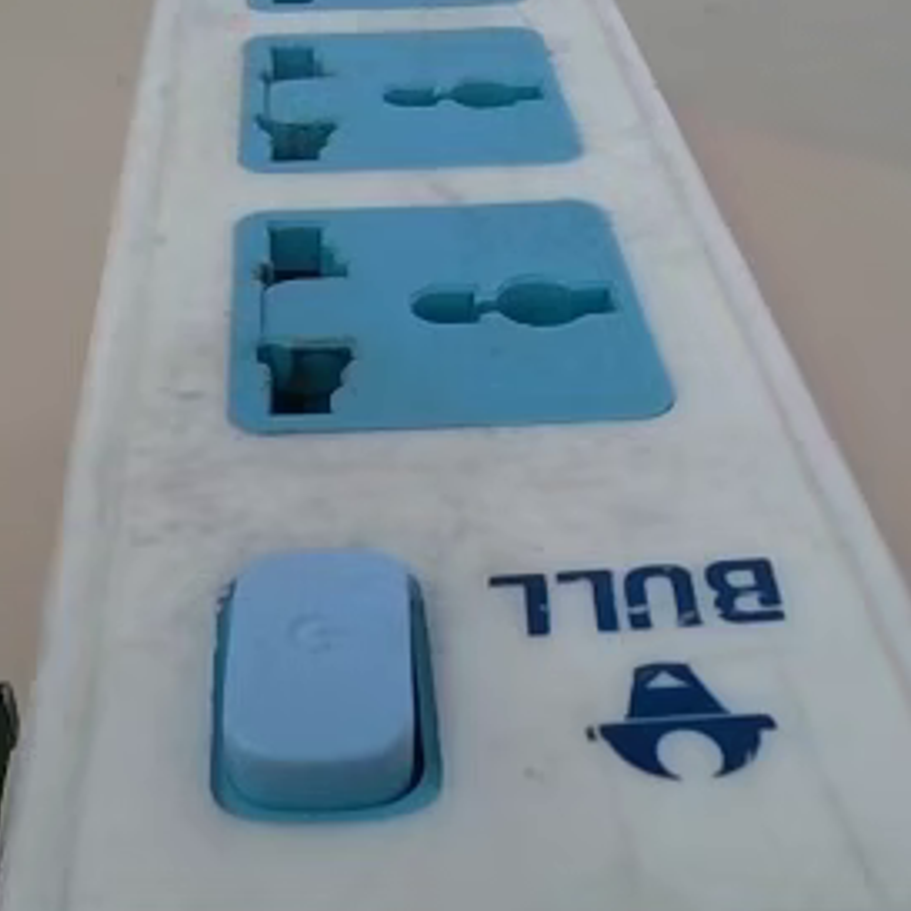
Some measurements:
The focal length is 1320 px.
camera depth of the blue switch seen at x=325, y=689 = 0.071 m
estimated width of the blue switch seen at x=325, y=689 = 0.011 m
